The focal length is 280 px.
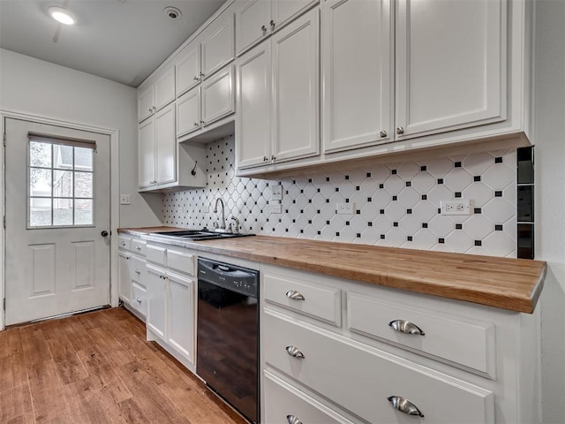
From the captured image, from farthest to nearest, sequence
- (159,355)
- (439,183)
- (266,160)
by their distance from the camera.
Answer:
(159,355) → (266,160) → (439,183)

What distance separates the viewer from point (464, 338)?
0.76m

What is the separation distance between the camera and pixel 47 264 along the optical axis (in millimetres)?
2928

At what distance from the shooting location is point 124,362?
2.10 meters

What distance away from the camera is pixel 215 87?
220 cm

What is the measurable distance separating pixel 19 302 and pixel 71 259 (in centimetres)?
56

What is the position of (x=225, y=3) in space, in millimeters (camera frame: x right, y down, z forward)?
(-417, -1521, 2082)

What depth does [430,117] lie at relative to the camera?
1.14 metres

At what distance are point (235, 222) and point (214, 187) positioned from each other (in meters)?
0.51

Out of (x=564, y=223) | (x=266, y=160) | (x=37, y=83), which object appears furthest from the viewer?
(x=37, y=83)

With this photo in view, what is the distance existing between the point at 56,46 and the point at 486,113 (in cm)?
347

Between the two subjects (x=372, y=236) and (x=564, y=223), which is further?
(x=372, y=236)

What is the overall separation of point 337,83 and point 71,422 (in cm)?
225

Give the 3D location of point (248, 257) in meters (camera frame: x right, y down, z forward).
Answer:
(-0.17, 0.23, 1.42)

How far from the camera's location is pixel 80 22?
2295mm

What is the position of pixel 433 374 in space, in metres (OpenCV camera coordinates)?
(0.44, 0.47, 0.82)

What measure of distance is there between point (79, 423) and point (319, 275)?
1.54 m

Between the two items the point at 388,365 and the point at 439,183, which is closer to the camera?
the point at 388,365

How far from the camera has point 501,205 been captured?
4.00 ft

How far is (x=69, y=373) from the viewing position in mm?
1972

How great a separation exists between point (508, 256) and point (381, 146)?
0.71m

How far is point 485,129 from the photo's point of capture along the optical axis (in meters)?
1.02

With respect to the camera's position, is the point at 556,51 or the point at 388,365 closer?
the point at 388,365
